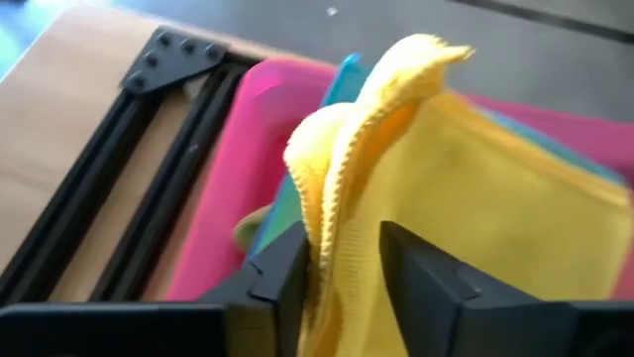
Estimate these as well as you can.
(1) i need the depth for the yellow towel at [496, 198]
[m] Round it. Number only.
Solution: 0.12
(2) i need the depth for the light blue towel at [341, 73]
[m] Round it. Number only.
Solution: 0.19
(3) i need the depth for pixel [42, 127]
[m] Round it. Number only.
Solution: 0.25
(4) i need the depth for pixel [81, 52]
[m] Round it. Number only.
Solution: 0.27
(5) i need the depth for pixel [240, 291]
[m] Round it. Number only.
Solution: 0.06
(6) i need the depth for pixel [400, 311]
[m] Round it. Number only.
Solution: 0.09
